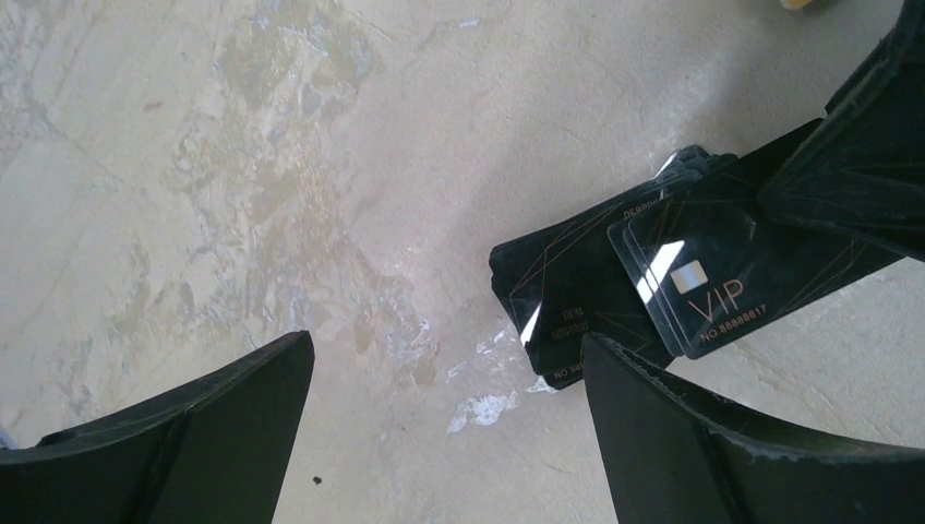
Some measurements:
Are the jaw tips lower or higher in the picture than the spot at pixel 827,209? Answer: lower
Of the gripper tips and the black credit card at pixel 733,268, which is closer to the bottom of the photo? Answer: the gripper tips
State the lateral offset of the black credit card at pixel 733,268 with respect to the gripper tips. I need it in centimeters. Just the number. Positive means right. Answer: +10.2
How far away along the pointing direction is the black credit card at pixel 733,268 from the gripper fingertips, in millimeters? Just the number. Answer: 29
